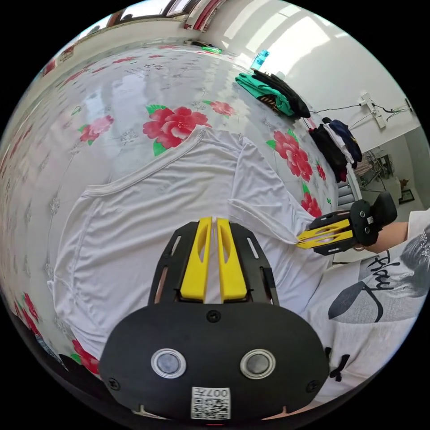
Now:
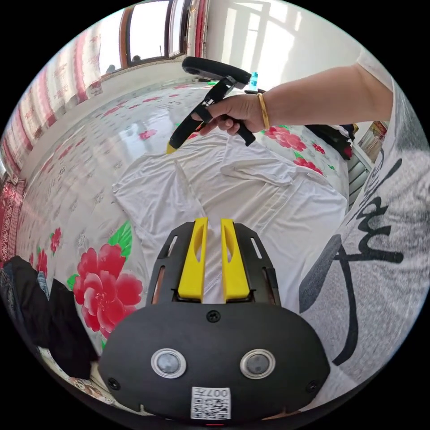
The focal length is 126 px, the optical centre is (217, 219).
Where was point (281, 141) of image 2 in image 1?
[292, 164]
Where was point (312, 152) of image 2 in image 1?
[317, 180]
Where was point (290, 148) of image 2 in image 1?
[300, 178]
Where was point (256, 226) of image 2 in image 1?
hidden
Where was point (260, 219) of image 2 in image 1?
hidden
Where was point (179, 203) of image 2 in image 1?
hidden
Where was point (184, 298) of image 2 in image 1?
on the gripper
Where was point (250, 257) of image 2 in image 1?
on the gripper
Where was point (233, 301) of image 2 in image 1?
on the gripper
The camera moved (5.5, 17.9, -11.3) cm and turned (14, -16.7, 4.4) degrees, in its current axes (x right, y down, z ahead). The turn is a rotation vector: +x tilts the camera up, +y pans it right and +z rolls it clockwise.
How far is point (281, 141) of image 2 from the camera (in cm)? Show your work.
Same point in image 1: (292, 164)
Lens distortion: too large to triangulate
Estimated depth ≈ 38.0 cm
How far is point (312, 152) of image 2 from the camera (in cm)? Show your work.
Same point in image 1: (317, 180)
Lens distortion: too large to triangulate
Estimated depth ≈ 38.1 cm
